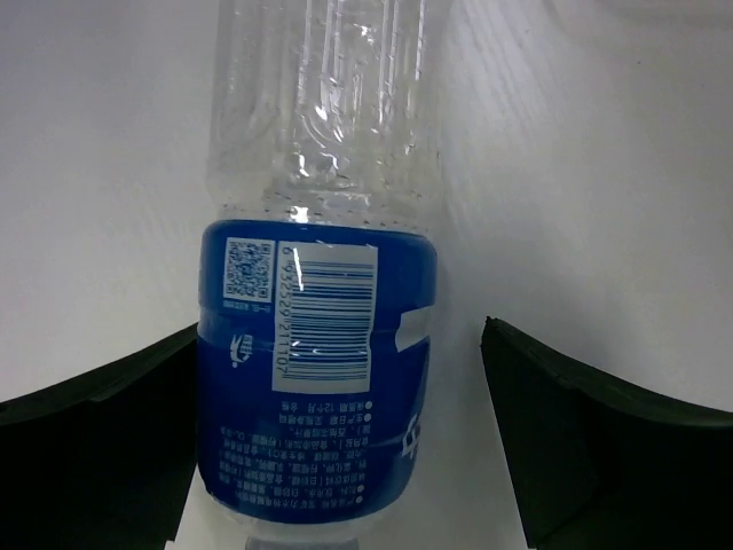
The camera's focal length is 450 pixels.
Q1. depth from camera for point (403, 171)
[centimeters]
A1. 15.6 centimeters

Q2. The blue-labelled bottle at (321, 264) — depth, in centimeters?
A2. 9.8 centimeters

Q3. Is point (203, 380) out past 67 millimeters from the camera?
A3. Yes

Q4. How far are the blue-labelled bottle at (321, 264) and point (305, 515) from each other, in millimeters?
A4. 55 millimeters

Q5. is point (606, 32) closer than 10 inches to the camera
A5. Yes

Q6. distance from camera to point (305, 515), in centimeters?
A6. 9.7 centimeters

